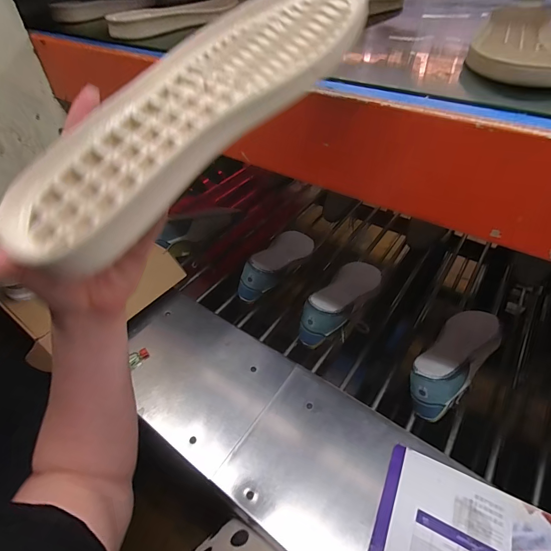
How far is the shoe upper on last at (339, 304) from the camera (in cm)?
76.1
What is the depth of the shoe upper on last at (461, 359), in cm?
64.0
